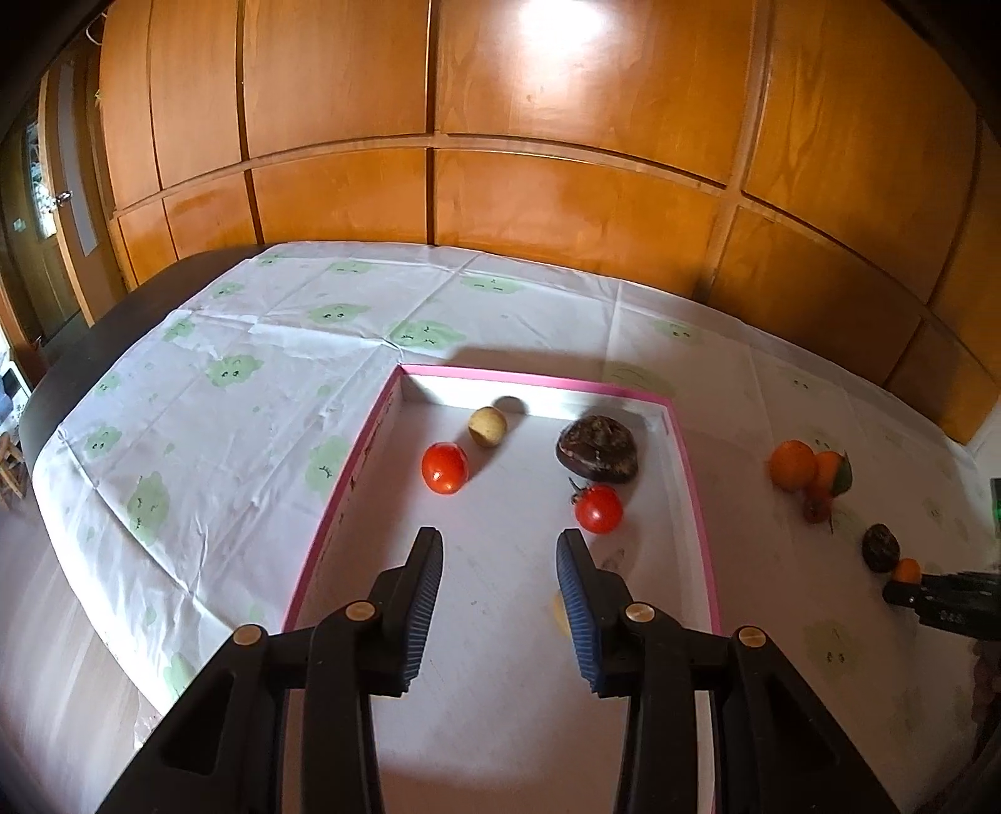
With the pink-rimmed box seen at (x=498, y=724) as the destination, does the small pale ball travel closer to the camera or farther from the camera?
Closer.

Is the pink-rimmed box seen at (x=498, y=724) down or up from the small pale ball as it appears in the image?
Down.

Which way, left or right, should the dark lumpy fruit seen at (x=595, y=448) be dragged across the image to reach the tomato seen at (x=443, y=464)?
Left.

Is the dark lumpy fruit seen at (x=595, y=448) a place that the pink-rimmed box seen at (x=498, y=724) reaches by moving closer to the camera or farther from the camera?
Farther.

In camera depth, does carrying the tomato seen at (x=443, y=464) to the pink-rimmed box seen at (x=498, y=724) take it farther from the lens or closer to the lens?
Closer.

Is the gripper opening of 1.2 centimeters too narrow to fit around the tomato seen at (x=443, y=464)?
Yep.

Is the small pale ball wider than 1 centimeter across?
Yep.

